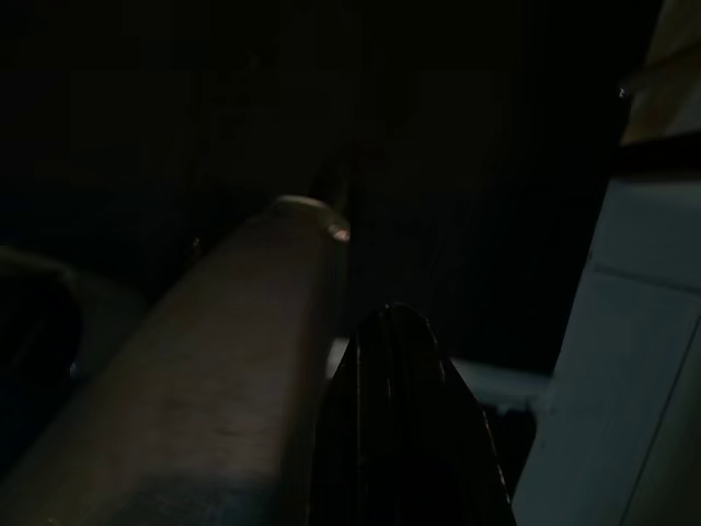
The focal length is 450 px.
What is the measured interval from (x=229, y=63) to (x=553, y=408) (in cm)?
63.5

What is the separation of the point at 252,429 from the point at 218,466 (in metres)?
0.011

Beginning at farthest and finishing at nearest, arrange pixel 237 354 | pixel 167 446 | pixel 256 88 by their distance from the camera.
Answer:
pixel 256 88 > pixel 237 354 > pixel 167 446

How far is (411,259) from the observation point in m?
0.583

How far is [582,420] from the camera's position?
0.623m

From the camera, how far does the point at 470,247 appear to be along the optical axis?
58.2 cm

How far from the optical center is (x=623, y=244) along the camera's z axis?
57.7 cm

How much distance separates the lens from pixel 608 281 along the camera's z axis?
1.925 feet

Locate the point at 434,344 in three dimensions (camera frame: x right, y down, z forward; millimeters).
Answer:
(16, 17, 85)

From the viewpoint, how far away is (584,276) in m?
0.586

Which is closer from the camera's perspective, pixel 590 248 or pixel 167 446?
pixel 167 446

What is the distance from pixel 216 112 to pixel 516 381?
1.769ft

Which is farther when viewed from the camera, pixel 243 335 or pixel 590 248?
pixel 590 248

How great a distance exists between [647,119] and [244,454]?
643 millimetres

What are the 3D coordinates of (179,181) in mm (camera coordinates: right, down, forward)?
(-228, -102, 589)

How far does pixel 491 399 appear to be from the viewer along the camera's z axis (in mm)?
613

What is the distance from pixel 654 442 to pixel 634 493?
85mm

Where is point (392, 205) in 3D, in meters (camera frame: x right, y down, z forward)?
(0.054, -0.068, 0.575)

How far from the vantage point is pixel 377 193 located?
1.887ft

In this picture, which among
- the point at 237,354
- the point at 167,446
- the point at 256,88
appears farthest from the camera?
the point at 256,88

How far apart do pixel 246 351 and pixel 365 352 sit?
0.153ft

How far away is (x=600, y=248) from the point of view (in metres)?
0.579
